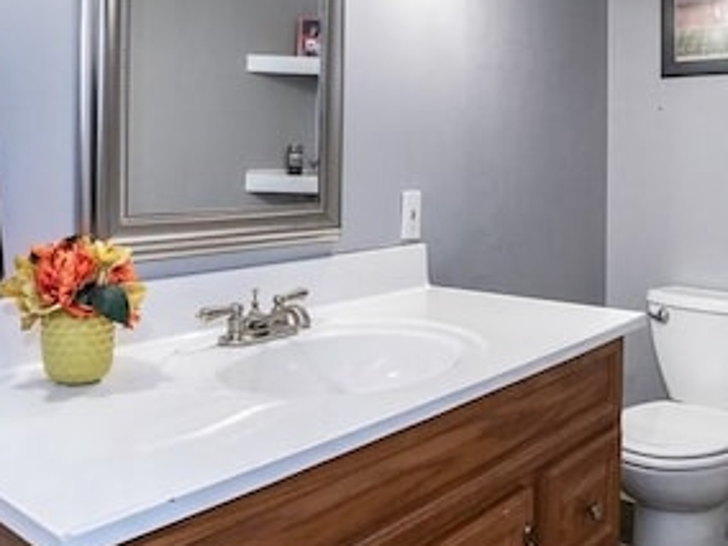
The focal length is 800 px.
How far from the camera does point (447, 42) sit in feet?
6.66

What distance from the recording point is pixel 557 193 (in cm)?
256

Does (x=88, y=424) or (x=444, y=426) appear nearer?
(x=88, y=424)

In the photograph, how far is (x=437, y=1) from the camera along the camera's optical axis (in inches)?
78.1

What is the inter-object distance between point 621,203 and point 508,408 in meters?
1.70

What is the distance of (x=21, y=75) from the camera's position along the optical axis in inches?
47.3

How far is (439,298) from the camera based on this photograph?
1.90 metres

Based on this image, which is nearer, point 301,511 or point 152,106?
point 301,511

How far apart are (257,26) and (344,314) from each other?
626 mm

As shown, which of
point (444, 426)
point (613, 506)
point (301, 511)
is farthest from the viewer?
point (613, 506)

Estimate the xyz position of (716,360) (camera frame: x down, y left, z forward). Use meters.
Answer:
(0.25, -1.04, 2.45)

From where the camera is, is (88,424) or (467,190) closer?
(88,424)

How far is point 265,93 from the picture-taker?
1595 mm

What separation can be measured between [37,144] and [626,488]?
1.69 m

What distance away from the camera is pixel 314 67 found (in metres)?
1.67

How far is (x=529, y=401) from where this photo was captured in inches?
54.8

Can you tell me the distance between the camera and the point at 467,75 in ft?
6.93

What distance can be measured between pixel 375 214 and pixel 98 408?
0.94 metres

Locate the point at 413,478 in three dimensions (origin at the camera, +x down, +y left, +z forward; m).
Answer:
(0.28, -0.07, 1.15)

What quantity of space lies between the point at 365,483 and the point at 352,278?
0.79m

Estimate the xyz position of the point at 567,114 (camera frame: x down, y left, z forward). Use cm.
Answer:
(-52, -66, 259)

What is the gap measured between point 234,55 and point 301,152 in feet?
0.83

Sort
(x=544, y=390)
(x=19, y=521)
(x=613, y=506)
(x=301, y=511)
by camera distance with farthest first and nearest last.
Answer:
(x=613, y=506) > (x=544, y=390) > (x=301, y=511) > (x=19, y=521)
